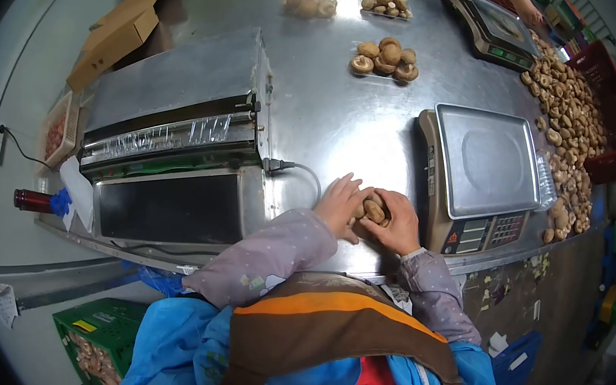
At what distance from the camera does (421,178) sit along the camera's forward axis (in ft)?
1.632

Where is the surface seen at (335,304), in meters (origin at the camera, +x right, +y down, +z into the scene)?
(0.027, 0.116, 0.223)

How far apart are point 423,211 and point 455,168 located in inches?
5.05

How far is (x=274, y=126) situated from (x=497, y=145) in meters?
0.537

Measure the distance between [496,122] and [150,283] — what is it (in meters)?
1.519

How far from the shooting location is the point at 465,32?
54.8 cm

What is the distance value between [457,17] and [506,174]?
636 mm

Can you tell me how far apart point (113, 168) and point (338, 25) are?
0.704 m

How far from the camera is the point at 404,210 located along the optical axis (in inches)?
16.31

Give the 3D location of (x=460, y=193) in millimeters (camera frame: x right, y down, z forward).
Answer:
(305, 4, 400)

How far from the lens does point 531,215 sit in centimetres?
48.1

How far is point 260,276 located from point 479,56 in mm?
910

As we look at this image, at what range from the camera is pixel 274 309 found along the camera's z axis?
215mm

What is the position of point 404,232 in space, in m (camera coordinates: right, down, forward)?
(0.175, 0.075, 0.398)

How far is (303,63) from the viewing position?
0.546 meters

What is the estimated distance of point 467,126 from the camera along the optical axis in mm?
414

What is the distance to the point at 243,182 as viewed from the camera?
1.373 feet

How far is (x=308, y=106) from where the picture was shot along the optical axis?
21.06 inches
